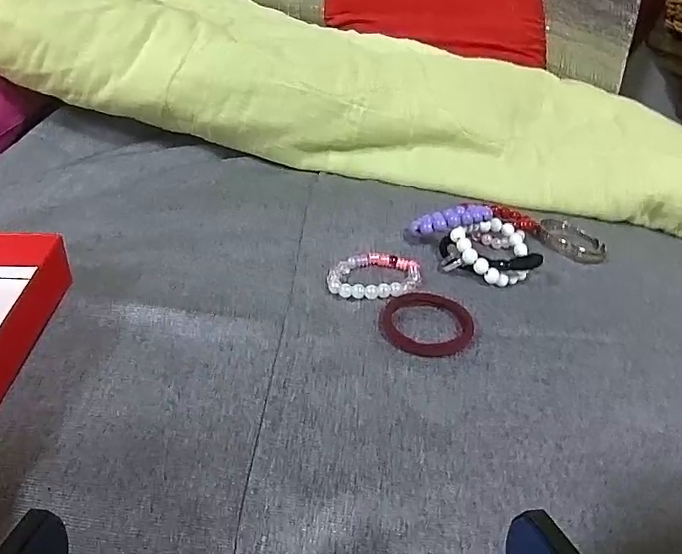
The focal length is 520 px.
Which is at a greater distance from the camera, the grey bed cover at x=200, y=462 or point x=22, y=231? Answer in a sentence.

Out of the grey bed cover at x=200, y=462 and point x=22, y=231, the one further from the camera is point x=22, y=231.

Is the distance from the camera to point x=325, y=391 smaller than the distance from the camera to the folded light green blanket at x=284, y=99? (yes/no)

yes

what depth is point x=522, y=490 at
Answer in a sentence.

The photo places point x=522, y=490 at a depth of 0.190m.

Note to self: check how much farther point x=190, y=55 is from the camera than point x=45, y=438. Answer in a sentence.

How much farther point x=190, y=55 is than point x=45, y=438 from the camera: 0.214m.

